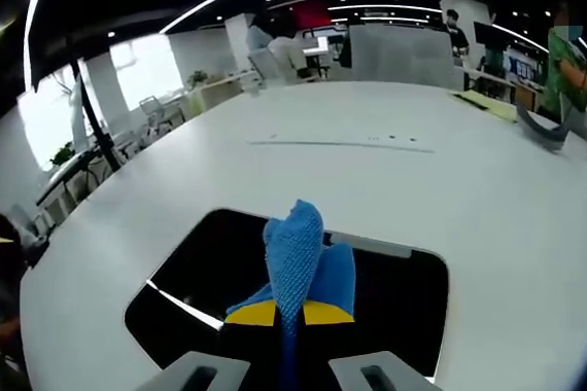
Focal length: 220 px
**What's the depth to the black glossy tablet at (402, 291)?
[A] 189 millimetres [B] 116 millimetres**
[B]

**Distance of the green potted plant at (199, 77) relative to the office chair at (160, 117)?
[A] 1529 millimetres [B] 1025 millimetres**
[B]

